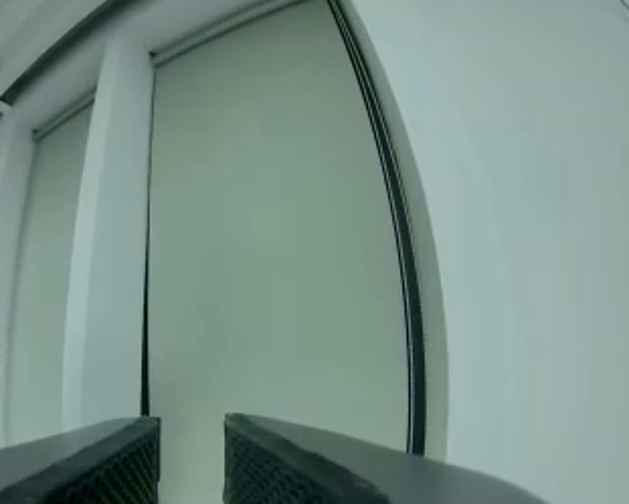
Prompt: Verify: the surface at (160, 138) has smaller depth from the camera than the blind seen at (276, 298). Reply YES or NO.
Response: NO.

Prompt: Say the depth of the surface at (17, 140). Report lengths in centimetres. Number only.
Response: 117.6

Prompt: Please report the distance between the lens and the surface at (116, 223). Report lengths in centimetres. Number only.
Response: 79.2

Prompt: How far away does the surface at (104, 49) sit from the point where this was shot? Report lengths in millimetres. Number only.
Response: 1031

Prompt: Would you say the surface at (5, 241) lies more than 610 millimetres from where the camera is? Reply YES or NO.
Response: YES.

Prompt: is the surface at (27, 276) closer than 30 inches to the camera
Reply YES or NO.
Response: NO.

